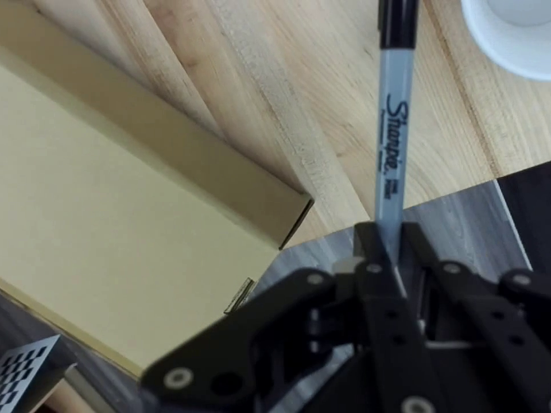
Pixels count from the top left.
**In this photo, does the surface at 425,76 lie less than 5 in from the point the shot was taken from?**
no

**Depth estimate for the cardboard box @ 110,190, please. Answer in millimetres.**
338 mm

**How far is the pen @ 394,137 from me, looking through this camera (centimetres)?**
14.4 cm

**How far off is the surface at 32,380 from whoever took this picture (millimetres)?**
2961 mm

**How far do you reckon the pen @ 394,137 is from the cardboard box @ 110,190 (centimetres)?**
25.7 cm

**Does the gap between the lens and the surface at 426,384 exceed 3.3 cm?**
yes

